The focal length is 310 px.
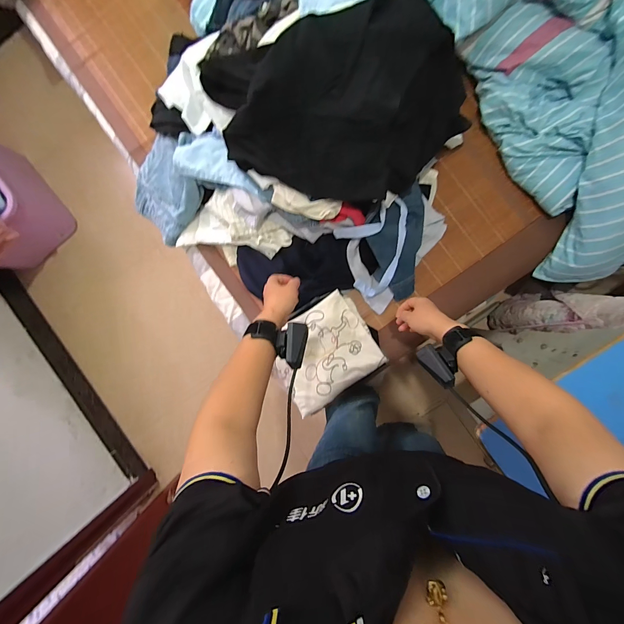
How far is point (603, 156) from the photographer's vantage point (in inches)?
26.24

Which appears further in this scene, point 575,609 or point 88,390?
point 88,390

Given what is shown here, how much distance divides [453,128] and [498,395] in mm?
612

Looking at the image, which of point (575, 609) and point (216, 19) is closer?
point (575, 609)

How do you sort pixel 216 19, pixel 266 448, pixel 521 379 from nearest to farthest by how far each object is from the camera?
pixel 521 379 < pixel 216 19 < pixel 266 448

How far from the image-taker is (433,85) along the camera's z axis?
0.615m

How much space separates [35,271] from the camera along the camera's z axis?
1.423 metres

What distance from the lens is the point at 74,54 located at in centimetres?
88.8

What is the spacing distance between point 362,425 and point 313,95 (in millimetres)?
669

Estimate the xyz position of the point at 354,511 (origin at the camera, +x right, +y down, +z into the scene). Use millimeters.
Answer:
(32, 150, 234)

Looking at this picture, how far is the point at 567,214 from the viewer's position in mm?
803

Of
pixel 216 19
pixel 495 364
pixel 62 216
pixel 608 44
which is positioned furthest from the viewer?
pixel 62 216

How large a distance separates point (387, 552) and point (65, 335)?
162.1 cm

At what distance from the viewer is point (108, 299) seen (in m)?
1.391

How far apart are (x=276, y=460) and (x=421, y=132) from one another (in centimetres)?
121.6

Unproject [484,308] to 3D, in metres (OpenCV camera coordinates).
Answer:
(0.676, -0.016, 1.215)

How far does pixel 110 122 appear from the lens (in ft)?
2.845

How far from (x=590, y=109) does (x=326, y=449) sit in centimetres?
95.1

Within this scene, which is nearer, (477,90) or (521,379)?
(521,379)

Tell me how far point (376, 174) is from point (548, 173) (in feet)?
1.565

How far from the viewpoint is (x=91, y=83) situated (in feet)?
2.904

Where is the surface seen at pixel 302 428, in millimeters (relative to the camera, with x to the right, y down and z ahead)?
(-40, 476, 1268)

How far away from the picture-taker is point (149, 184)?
0.839 metres
